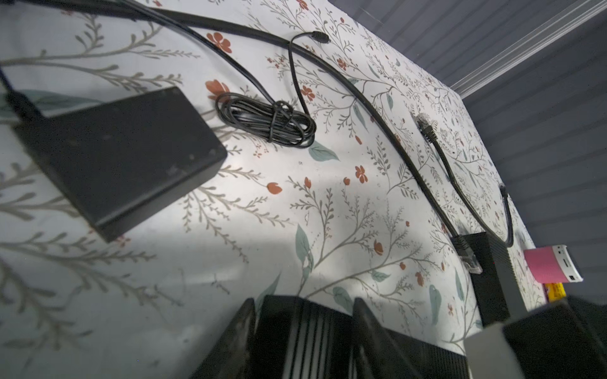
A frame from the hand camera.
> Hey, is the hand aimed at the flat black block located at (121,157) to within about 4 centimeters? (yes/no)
no
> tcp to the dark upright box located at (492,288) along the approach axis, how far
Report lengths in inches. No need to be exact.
Looks like 4 inches.
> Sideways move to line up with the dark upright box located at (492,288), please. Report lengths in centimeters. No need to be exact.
Close to 21 centimeters to the right.
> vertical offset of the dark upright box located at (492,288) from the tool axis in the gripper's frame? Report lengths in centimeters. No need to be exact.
It's 11 centimeters down in the gripper's frame.
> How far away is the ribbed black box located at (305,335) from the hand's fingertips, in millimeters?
10 millimeters, roughly.
